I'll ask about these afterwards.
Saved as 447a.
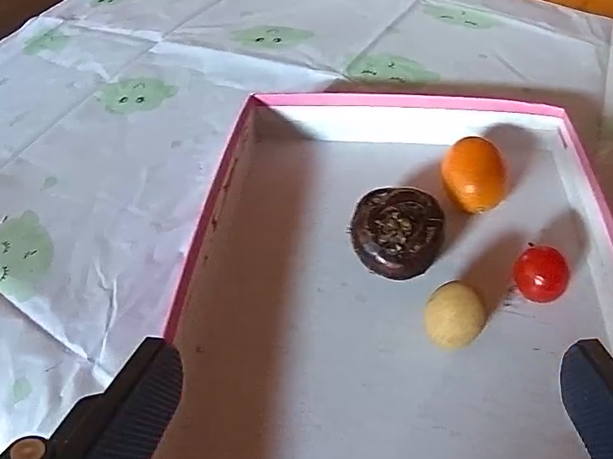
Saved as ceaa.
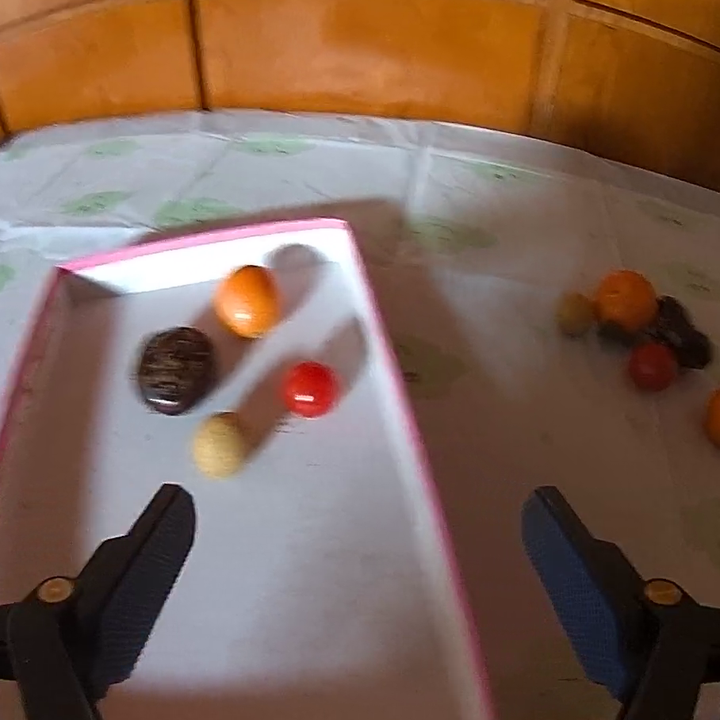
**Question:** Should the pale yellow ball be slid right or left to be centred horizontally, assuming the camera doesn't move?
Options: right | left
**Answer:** right

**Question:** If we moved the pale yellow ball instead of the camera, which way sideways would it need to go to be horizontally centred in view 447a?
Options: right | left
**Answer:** left

